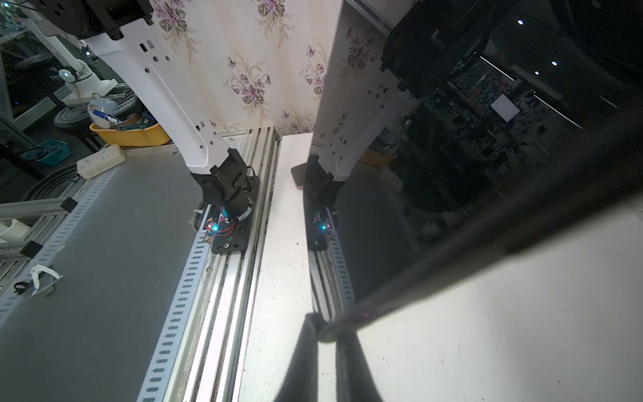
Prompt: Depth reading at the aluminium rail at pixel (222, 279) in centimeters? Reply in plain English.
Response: That's 43.6 centimeters.

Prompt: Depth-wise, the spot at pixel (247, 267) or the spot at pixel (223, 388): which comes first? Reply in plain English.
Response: The closer one is the spot at pixel (223, 388).

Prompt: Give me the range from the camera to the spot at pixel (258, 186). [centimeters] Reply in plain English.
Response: Its depth is about 56.9 centimeters.

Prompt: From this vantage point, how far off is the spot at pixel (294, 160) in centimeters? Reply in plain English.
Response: Estimated at 61.2 centimeters.

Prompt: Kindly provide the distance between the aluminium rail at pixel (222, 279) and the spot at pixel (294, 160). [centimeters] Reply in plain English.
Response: ~32.1 centimeters

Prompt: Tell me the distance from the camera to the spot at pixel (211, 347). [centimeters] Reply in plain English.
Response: About 36.7 centimeters.

